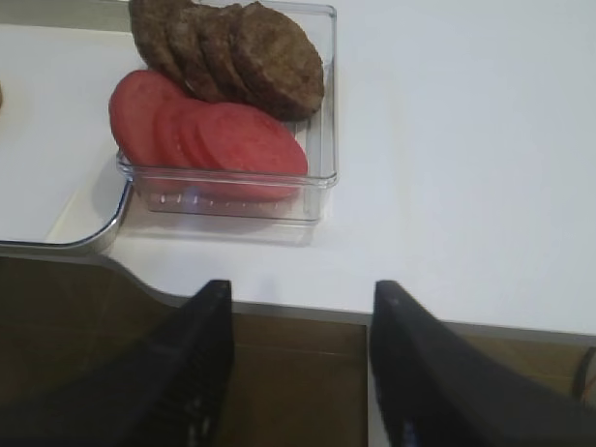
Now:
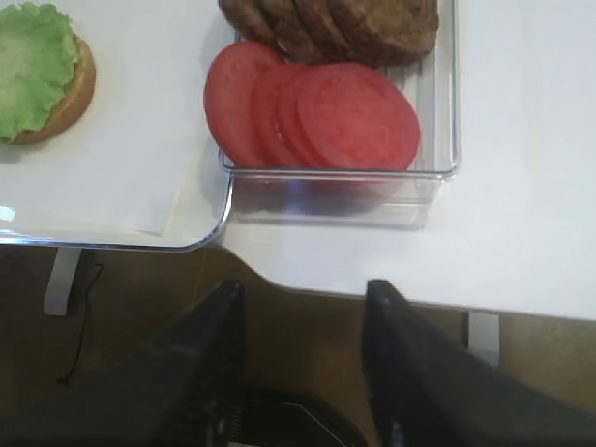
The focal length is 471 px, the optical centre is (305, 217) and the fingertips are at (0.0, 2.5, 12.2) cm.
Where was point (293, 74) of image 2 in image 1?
[196, 105]
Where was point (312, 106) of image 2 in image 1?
[212, 127]
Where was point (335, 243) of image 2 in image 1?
[226, 256]
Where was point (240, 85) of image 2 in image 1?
[146, 103]
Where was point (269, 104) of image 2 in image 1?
[172, 122]
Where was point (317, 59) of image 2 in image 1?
[219, 99]
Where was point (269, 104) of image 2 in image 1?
[172, 123]
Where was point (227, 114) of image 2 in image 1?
[131, 121]
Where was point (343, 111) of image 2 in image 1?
[240, 137]
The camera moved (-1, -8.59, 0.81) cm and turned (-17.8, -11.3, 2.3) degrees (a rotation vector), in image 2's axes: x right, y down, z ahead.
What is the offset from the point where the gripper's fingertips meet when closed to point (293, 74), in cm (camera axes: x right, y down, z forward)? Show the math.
Same point in image 1: (196, 105)
Lens distortion: small
With the camera's turn undone = (196, 105) rotated by (17.8, 11.3, -2.3) degrees = (276, -59)
Disparity in y = -59 - 74 = -133 px
Pixels from centre = -59 - 217 = -276 px
Depth = (focal length * move down - pixels from centre * move ahead) / disparity = (471 * (-8.59) - (-276) * 0.81) / (-133) = (-4045.89 - (-223.56)) / (-133) = -3822.33 / (-133) = 28.7 cm
Right of the camera = (x - centre x) * depth / focal length = (293 - 305) * 28.7 / 471 = -0.7 cm
Down from the camera = (y - centre y) * depth / focal length = (74 - 217) * 28.7 / 471 = -8.7 cm
From the fingertips = (right, down, depth) - fingertips = (-0.7, -8.7, 28.7) - (0.0, 2.5, 12.2) = (-0.7, -11.2, 16.5) cm
Between the fingers? no
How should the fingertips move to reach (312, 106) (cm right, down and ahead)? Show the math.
Same point in image 1: (212, 127)
Lens distortion: small
With the camera's turn undone = (212, 127) rotated by (17.8, 11.3, -2.3) degrees = (295, -34)
Disparity in y = -34 - 106 = -140 px
Pixels from centre = -34 - 217 = -251 px
Depth = (focal length * move down - pixels from centre * move ahead) / disparity = (471 * (-8.59) - (-251) * 0.81) / (-140) = (-4045.89 - (-203.31)) / (-140) = -3842.58 / (-140) = 27.4 cm
Right of the camera = (x - centre x) * depth / focal length = (312 - 305) * 27.4 / 471 = 0.4 cm
Down from the camera = (y - centre y) * depth / focal length = (106 - 217) * 27.4 / 471 = -6.5 cm
From the fingertips = (right, down, depth) - fingertips = (0.4, -6.5, 27.4) - (0.0, 2.5, 12.2) = (0.4, -9.0, 15.2) cm
Between the fingers? no
